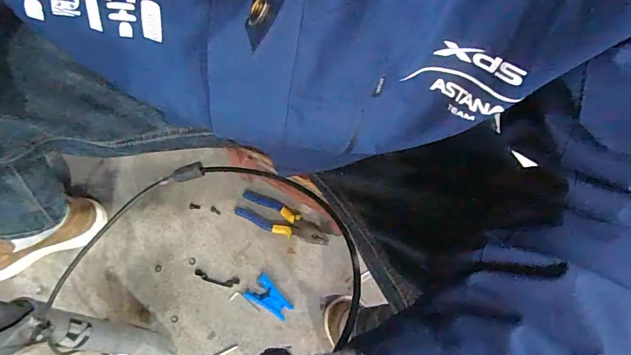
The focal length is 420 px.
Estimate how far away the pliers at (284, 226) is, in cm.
83.6
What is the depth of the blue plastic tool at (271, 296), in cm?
77.9
